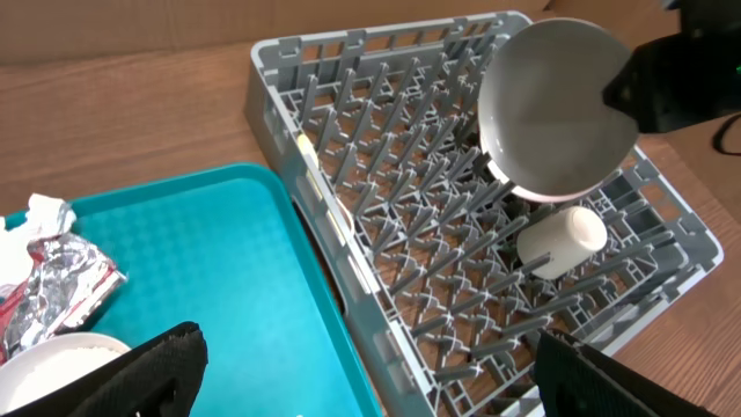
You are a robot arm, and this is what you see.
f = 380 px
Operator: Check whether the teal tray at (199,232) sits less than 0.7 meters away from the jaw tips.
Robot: yep
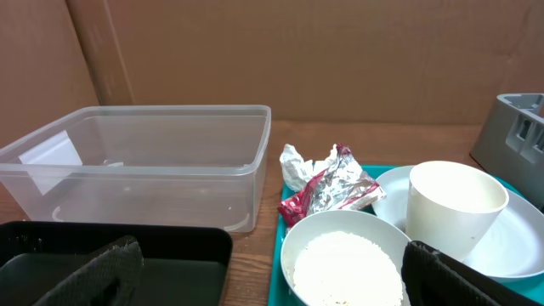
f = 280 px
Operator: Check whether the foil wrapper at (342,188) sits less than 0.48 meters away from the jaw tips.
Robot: yep
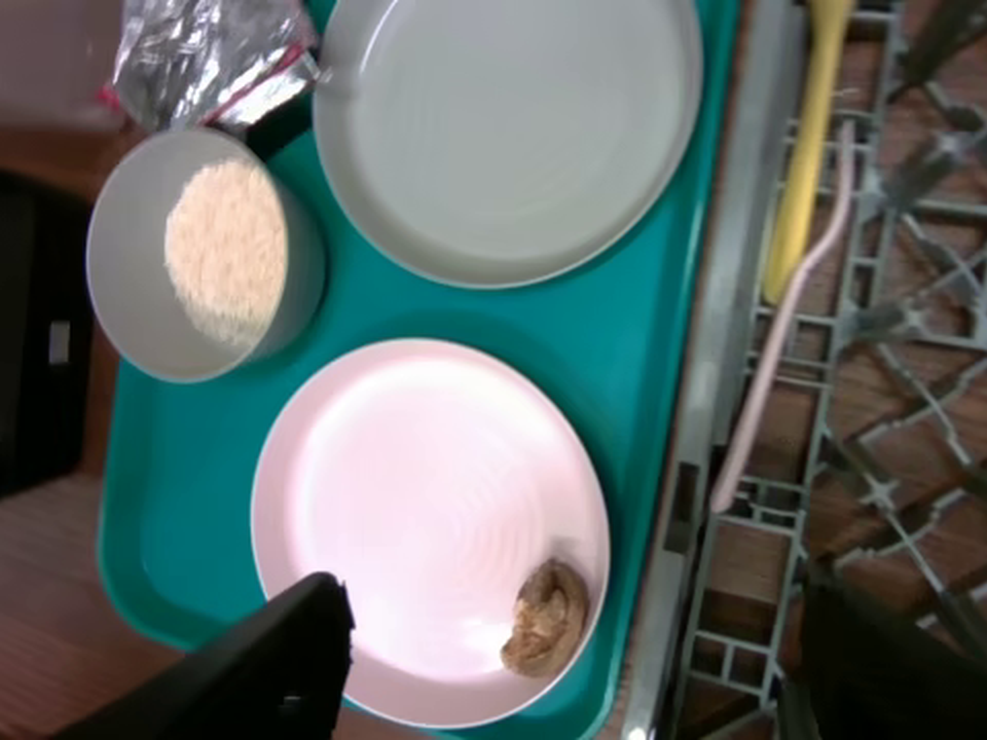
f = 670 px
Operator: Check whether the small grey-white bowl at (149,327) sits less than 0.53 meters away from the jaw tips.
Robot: yep
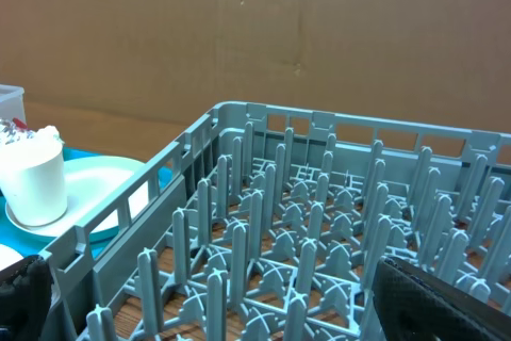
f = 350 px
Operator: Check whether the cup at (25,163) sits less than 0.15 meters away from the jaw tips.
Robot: nope
